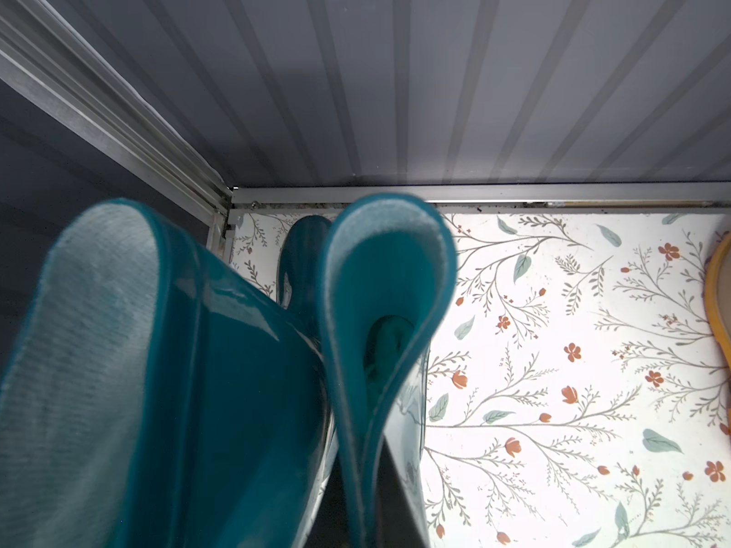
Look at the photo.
- Which one is more in the foreground, the point at (4, 173) or the point at (468, 375)?
- the point at (4, 173)
- I want to know how far the point at (661, 209) is from the camera.
- 34.0 cm
- Can you tell how far the point at (516, 200) is from the camera?
- 36.4 cm
- Is the point at (125, 179) in excess of 52 cm from the lens?
- no
- How far is the point at (650, 158) from the point at (4, 173)?
- 57.5 cm
- distance camera the point at (10, 169)
- 22.1 cm
